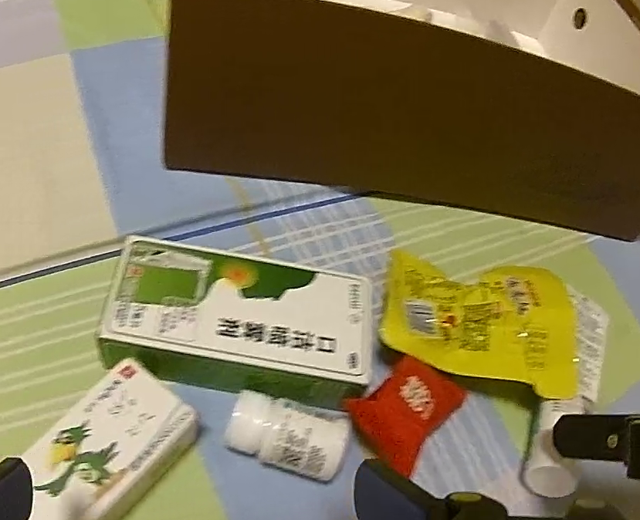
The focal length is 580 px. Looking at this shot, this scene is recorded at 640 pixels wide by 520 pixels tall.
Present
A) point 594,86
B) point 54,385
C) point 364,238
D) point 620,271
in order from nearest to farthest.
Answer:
point 54,385 < point 594,86 < point 364,238 < point 620,271

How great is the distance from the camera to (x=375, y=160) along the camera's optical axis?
1.042 ft

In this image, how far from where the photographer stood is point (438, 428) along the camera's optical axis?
9.98 inches

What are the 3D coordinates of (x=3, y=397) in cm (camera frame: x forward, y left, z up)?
(21.8, 13.7, -5.9)

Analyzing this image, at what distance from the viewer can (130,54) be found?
364 millimetres

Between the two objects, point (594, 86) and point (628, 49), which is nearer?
point (594, 86)

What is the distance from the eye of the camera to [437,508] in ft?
0.333

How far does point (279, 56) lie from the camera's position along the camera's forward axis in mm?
254

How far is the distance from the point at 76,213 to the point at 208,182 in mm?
75

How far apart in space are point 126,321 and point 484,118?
0.676 feet

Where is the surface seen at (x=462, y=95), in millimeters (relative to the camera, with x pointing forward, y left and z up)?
(277, -74, 83)

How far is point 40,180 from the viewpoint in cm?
28.7

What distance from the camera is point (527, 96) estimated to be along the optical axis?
0.911ft

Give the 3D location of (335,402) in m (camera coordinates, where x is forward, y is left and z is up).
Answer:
(0.248, -0.008, -0.062)

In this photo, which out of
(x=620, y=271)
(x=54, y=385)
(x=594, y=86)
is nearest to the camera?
(x=54, y=385)

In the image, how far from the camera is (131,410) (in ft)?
0.676

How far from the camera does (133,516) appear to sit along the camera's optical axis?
0.674ft

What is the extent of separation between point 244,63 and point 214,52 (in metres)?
0.015

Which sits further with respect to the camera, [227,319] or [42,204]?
[42,204]

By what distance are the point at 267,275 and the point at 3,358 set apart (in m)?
0.126

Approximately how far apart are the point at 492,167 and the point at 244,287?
0.168 m

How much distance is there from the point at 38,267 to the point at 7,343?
44mm

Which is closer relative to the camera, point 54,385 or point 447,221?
point 54,385
